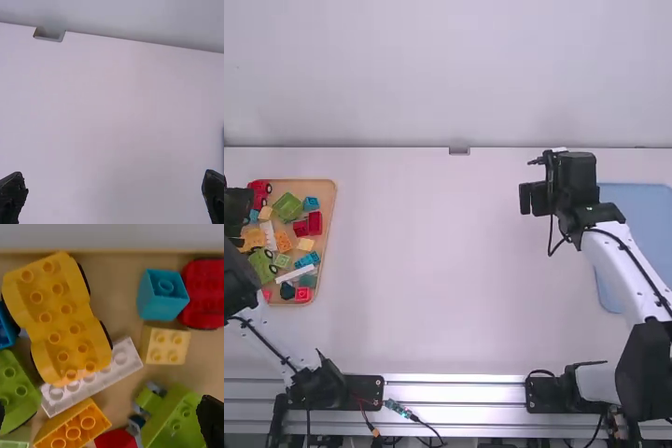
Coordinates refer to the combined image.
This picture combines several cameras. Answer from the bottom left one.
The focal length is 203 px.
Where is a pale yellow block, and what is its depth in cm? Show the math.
Location: (165, 345)
Edges: (140, 343), (187, 350)
Span in the image = √((187 - 140)² + (350 - 343)²) = 48 px
True span ≈ 4.4 cm
Distance from the camera = focal length × true span / span in the image = 203 × 4.4 / 48 = 18.6 cm
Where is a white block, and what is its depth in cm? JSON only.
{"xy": [127, 356], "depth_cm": 18.2}
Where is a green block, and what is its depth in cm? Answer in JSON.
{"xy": [177, 421], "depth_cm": 20.1}
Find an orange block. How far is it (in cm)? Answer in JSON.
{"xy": [72, 427], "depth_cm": 17.8}
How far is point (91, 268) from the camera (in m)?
0.174
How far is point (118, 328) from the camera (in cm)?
19.1
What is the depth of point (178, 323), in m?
0.199
